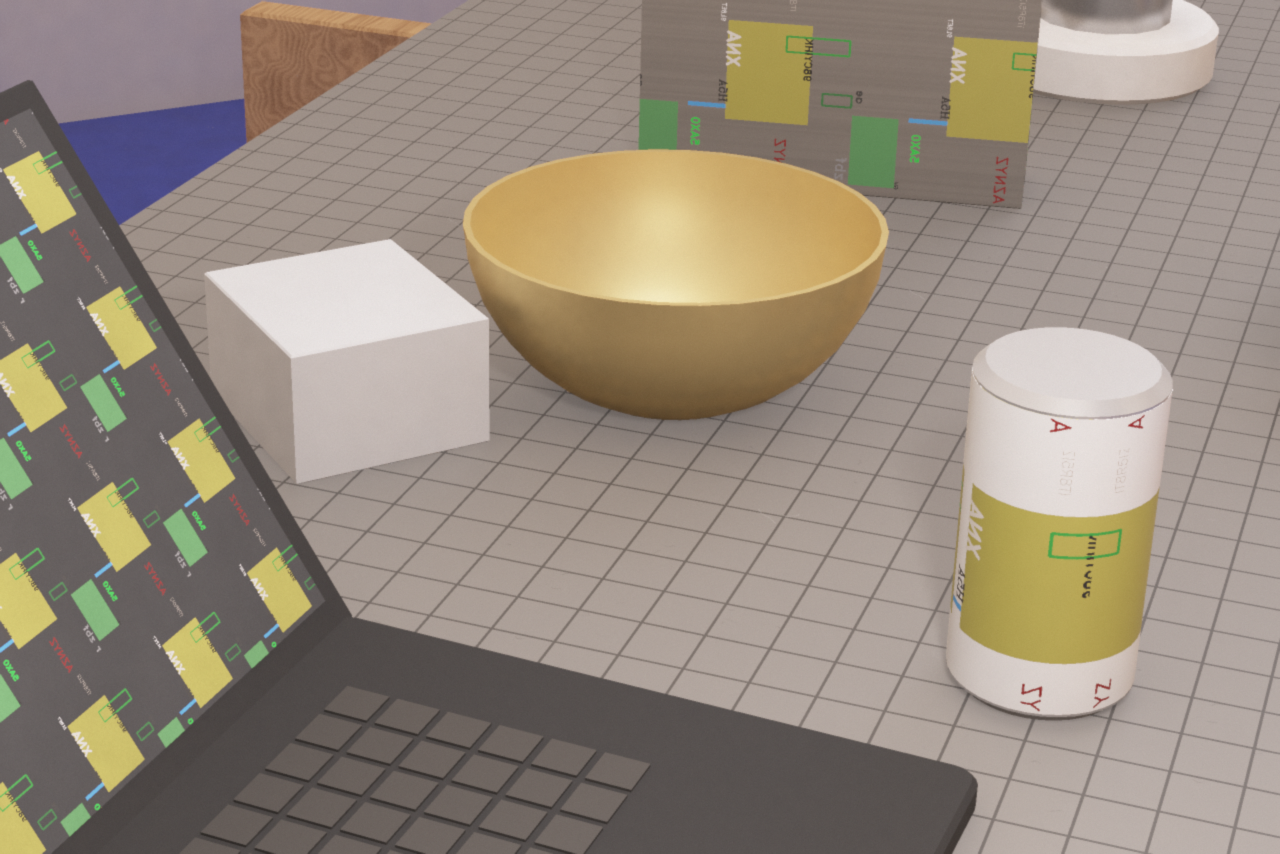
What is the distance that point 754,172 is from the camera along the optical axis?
111.6cm

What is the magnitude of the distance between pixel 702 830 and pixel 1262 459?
0.38 m

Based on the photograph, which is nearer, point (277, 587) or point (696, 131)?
point (277, 587)

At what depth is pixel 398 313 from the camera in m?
0.99

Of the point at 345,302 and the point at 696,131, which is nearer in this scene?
the point at 345,302

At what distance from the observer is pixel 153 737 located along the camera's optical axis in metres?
0.77

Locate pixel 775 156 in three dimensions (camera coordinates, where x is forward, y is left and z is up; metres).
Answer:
(1.288, -0.072, 0.143)

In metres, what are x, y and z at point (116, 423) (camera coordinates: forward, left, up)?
(0.803, 0.173, 0.001)

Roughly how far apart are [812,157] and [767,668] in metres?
0.48

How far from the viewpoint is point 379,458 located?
99.4 centimetres

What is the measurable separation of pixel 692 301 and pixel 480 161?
247 mm

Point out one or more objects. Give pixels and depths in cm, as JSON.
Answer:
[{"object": "bowl", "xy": [674, 255], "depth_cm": 112.8}, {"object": "box", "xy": [348, 359], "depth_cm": 96.7}]

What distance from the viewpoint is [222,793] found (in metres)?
0.77

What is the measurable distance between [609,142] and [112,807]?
0.68 meters

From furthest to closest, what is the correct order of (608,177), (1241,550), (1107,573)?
1. (608,177)
2. (1241,550)
3. (1107,573)

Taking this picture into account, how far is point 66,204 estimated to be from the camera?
2.687 ft

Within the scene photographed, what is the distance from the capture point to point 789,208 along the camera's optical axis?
3.644ft

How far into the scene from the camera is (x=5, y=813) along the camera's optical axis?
71.3 cm
